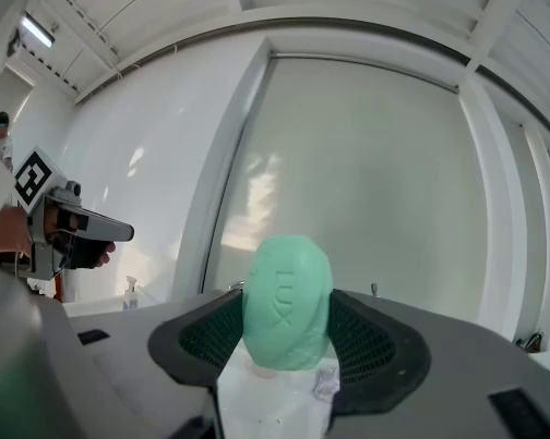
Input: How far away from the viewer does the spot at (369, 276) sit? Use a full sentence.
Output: The distance between the lens and the spot at (369, 276) is 62.9cm.
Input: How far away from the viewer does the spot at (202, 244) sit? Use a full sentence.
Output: The distance between the lens and the spot at (202, 244) is 75.2cm.
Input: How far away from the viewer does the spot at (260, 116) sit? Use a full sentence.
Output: The distance between the lens and the spot at (260, 116) is 87.9cm.
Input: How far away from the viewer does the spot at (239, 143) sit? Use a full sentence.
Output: The distance between the lens and the spot at (239, 143) is 86.6cm.
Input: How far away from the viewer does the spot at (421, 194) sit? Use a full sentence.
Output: The distance between the lens and the spot at (421, 194) is 63.5cm.
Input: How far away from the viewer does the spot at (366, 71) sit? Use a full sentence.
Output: The distance between the lens and the spot at (366, 71) is 82.2cm.
